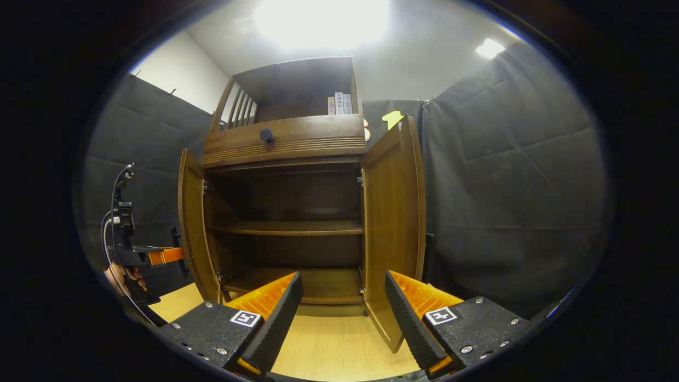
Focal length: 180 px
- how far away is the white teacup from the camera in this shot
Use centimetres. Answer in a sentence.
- No white teacup in view, so I can't say.
